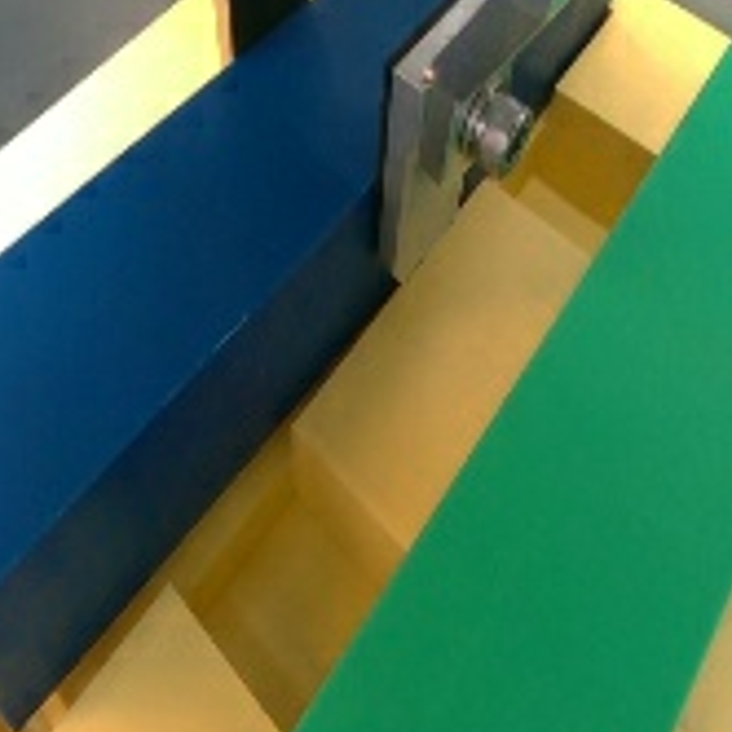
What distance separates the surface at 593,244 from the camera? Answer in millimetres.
196mm or so.
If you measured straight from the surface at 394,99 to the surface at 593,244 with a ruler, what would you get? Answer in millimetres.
Looks like 95mm.
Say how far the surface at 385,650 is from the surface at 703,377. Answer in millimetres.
Roughly 61mm.
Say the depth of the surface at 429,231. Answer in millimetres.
I'd estimate 146mm.
